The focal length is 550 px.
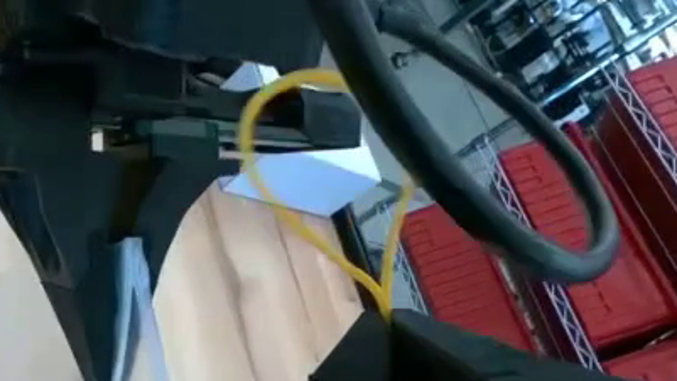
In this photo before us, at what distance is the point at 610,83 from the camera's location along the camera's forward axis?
1281 mm

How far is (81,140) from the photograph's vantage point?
144 mm

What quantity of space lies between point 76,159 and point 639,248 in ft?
4.400

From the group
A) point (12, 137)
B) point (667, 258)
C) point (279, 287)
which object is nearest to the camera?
point (12, 137)

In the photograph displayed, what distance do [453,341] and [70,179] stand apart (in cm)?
11.2

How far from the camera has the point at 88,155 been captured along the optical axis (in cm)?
14.6

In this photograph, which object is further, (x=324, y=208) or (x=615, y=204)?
(x=615, y=204)

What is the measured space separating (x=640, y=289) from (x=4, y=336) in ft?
4.133

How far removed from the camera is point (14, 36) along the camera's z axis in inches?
5.23

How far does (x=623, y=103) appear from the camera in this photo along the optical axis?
1.260 meters

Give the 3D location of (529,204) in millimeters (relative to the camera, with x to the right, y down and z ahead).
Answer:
(464, 38, 1337)

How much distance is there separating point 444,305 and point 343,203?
924 mm

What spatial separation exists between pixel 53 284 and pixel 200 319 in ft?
0.823

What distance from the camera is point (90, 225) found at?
150mm

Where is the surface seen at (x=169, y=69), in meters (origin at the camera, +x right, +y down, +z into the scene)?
(-0.047, -0.033, 0.154)

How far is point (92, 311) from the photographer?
0.507 ft

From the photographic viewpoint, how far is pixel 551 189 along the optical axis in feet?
4.417

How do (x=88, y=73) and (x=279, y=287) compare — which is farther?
(x=279, y=287)

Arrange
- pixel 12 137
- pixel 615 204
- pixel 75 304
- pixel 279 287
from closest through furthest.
pixel 12 137 → pixel 75 304 → pixel 279 287 → pixel 615 204

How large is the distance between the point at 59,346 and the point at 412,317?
278 millimetres

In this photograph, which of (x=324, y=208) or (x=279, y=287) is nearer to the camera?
(x=279, y=287)

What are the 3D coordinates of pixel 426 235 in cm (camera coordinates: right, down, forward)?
(24.6, 12.8, 153.3)

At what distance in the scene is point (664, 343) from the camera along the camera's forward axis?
1.159 meters
